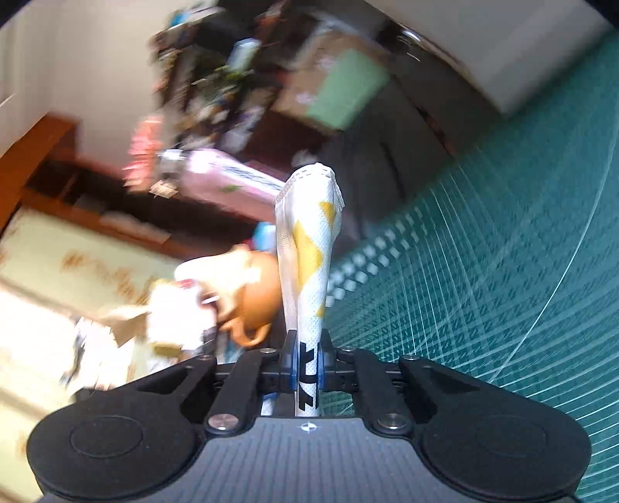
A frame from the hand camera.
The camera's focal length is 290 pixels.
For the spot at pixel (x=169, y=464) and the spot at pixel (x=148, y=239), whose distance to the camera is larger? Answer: spot at pixel (x=148, y=239)
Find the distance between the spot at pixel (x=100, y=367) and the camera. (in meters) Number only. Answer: 1.28
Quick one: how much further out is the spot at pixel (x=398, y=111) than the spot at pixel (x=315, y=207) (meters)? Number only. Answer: 0.17
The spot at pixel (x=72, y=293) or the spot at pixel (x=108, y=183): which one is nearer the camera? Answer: spot at pixel (x=72, y=293)
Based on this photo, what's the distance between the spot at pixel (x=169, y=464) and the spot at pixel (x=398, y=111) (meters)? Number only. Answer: 0.35
